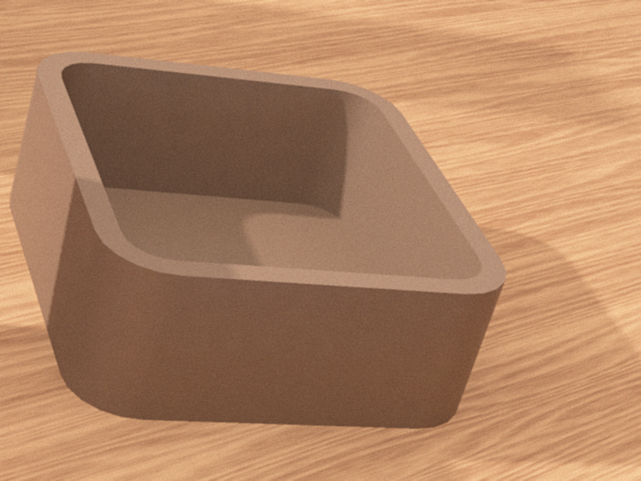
does the camera sit more than 110 cm from the surface at (498, 431)
Write 1 for yes and 0 for no.
Answer: 0
Camera distance of the surface at (544, 175)?
Answer: approximately 70.1 cm
What is the depth value of the tray near (246, 205)?
Answer: approximately 61.1 cm
How far away does the surface at (404, 373) sit from the point where this was shot?
Answer: approximately 51.6 cm
